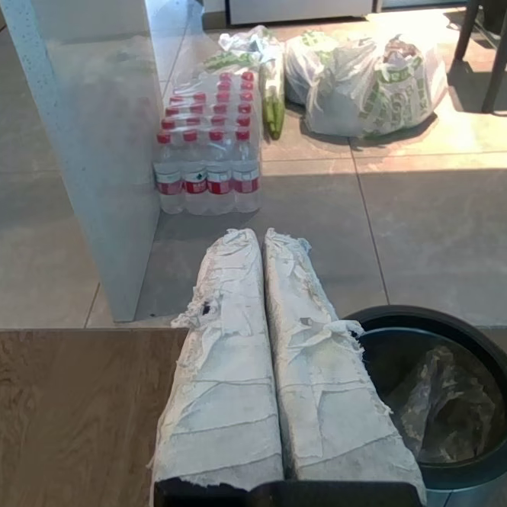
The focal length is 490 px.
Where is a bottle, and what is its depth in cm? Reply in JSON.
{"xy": [246, 172], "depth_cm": 117.4}
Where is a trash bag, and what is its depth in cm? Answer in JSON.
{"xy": [378, 86], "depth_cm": 135.0}
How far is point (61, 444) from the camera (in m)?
0.838
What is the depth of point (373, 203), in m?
1.244
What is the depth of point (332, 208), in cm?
124.7
